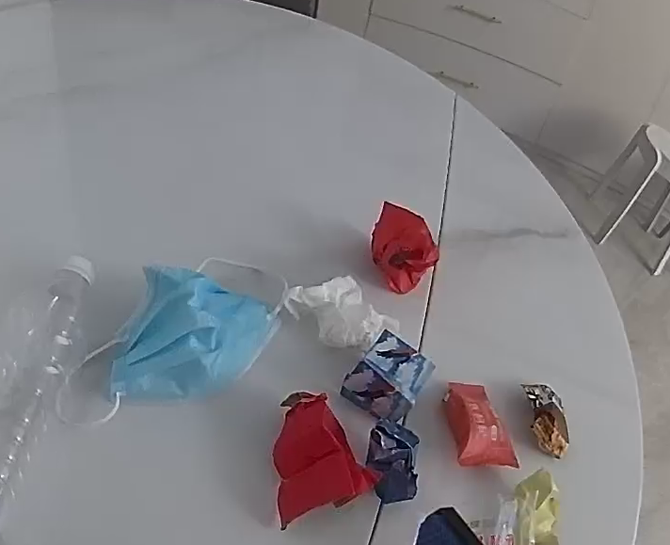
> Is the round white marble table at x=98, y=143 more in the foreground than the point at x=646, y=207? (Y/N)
Y
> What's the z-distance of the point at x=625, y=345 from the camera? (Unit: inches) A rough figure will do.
~22 inches
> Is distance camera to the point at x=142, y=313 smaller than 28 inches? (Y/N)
Y
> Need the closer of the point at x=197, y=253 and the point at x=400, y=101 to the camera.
the point at x=197, y=253
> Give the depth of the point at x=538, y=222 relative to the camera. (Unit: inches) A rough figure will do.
~26 inches
